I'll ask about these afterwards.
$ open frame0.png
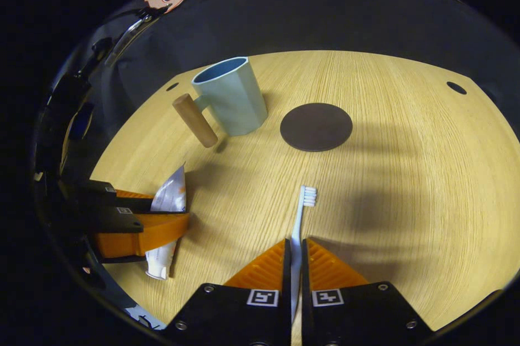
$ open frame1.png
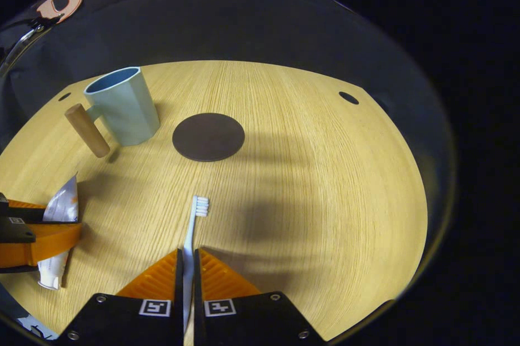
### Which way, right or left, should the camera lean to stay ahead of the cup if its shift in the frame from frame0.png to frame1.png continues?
left

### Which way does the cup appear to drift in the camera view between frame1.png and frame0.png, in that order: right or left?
right

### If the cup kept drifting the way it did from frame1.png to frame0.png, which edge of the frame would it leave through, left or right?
right

